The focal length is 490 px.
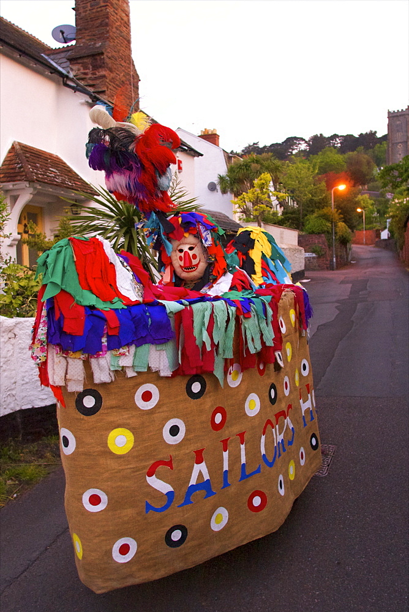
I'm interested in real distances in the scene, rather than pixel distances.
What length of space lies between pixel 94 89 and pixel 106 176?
32.6 ft

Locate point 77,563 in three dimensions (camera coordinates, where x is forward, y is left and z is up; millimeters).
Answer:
(2154, 563, -1141)

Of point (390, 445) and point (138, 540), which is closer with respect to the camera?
point (138, 540)

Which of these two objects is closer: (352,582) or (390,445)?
(352,582)

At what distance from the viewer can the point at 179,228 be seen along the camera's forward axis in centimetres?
287

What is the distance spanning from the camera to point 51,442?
4.40 m

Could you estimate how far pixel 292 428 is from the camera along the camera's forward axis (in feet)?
9.64

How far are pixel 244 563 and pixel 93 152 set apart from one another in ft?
7.78

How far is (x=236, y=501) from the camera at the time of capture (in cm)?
241

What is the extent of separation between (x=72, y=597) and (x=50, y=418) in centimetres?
216

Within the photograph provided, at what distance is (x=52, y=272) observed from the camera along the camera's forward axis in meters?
1.93

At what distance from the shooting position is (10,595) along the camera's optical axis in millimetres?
2576

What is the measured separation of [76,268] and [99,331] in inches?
10.8

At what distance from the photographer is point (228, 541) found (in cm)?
239

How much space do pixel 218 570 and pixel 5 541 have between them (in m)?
1.40

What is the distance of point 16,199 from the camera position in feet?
30.3

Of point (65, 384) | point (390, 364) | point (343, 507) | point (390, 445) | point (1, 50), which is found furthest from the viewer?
point (1, 50)

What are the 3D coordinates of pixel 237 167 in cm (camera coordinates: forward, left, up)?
(2688, -184, 763)

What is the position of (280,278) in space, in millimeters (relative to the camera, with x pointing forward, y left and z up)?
(3488, -543, 195)

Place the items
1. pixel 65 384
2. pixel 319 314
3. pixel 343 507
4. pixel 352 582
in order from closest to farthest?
pixel 65 384 < pixel 352 582 < pixel 343 507 < pixel 319 314

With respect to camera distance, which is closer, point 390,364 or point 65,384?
point 65,384

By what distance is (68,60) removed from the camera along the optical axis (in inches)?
454

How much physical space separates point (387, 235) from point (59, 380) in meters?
60.2
